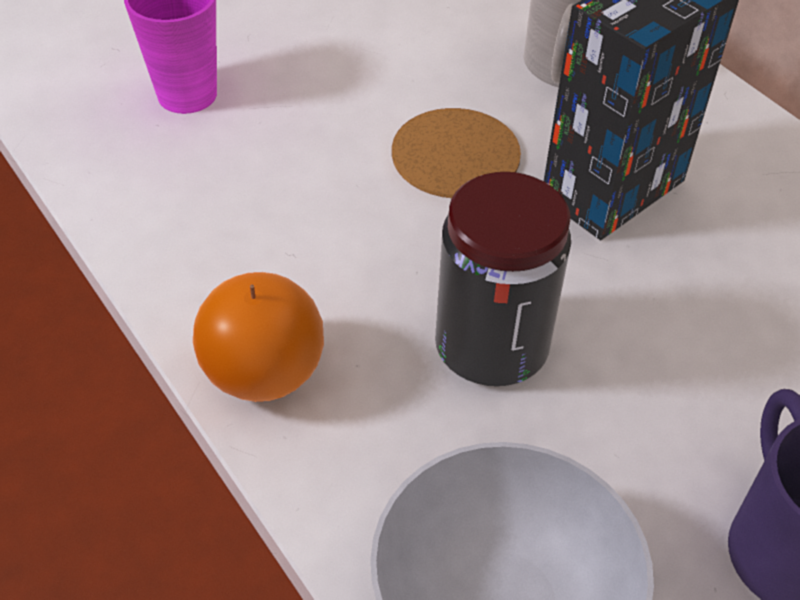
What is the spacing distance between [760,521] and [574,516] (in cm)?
9.8

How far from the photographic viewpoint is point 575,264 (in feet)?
2.435

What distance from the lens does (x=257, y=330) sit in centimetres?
61.2

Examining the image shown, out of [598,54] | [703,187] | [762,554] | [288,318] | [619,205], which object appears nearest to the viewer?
[762,554]

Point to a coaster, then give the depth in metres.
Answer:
[452, 149], 0.812 metres

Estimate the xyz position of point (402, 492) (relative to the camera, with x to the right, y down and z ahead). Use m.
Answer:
(0.001, 0.103, 0.567)

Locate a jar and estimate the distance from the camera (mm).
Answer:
[501, 277], 591 mm

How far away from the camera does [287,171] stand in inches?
31.45

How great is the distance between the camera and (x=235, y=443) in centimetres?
64.3

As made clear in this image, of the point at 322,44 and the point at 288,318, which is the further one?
the point at 322,44

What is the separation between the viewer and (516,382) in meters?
0.667

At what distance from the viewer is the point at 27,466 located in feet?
4.904

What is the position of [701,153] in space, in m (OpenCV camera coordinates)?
(0.233, -0.113, 0.819)

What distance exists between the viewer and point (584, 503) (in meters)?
0.584

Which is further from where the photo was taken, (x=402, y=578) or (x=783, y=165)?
(x=783, y=165)

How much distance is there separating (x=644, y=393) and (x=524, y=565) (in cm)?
14.8

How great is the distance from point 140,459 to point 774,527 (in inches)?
44.06

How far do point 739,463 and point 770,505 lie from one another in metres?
0.101

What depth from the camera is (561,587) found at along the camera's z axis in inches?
22.89
